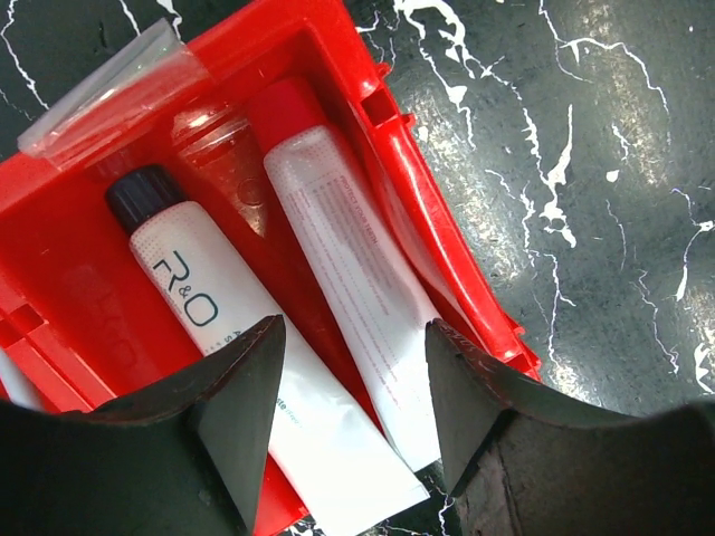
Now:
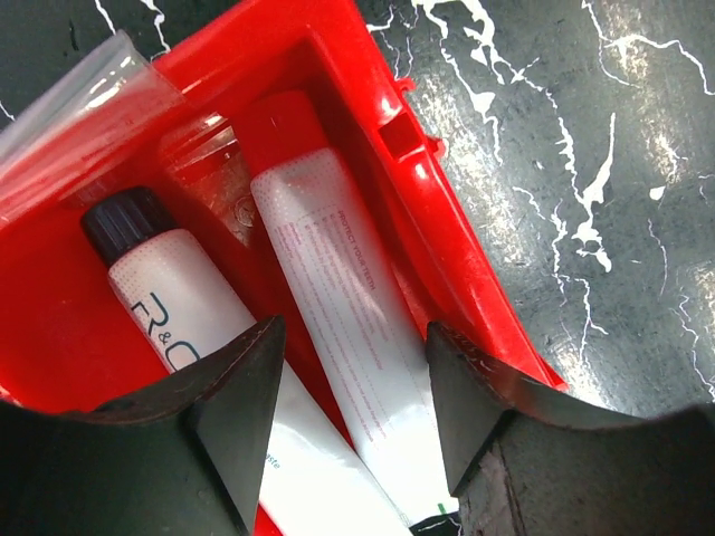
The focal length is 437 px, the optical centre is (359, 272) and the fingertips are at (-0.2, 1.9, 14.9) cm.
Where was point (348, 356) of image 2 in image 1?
[357, 305]
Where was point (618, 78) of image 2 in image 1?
[573, 74]
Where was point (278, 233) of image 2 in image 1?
[290, 199]
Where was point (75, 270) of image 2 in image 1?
[102, 235]
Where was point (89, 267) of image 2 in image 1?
[112, 236]
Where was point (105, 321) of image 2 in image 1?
[126, 282]
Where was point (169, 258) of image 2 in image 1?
[186, 224]
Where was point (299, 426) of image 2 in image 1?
[299, 371]
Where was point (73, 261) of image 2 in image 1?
[100, 228]
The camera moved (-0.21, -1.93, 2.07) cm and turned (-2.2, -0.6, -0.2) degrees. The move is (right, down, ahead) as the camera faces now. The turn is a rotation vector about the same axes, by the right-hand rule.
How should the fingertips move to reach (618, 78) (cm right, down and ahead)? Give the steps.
In image 1: (573, 74)
Lens distortion: small
Corrected for the turn = (573, 74) rotated by (2.2, 0.6, 0.2) degrees = (583, 53)
Disparity in x = 583 − 618 = -35 px
Pixels from centre = 583 − 359 = 224 px
Depth = (focal length × move right − pixels from centre × move ahead) ÷ disparity = (437 × (-0.21) − 224 × 2.07) ÷ (-35) = (-91.77 − 463.68) ÷ (-35) = -555.45 ÷ (-35) = 15.9 cm
Right of the camera ≈ 9.6 cm
Down from the camera ≈ -7.1 cm
From the fingertips = (right, down, depth) − fingertips = (9.6, -7.1, 15.9) − (-0.2, 1.9, 14.9) = (9.8, -9.0, 1.0) cm
Between the fingers? no
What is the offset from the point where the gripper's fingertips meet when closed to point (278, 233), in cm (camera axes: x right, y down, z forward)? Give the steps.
In image 1: (290, 199)
Lens distortion: small
Corrected for the turn = (290, 199) rotated by (2.2, 0.6, 0.2) degrees = (294, 182)
Disparity in y = 182 − 233 = -51 px
Pixels from centre = 182 − 272 = -90 px
Depth = (focal length × move down − pixels from centre × move ahead) ÷ disparity = (437 × (-1.93) − (-90) × 2.07) ÷ (-51) = (-843.41 − (-186.3)) ÷ (-51) = -657.11 ÷ (-51) = 12.9 cm
Right of the camera = (x − centre x) × depth ÷ focal length = (278 − 359) × 12.9 ÷ 437 = -2.4 cm
Down from the camera = (y − centre y) × depth ÷ focal length = (233 − 272) × 12.9 ÷ 437 = -1.2 cm
From the fingertips = (right, down, depth) − fingertips = (-2.4, -1.2, 12.9) − (-0.2, 1.9, 14.9) = (-2.2, -3.1, -2.0) cm
Between the fingers? no
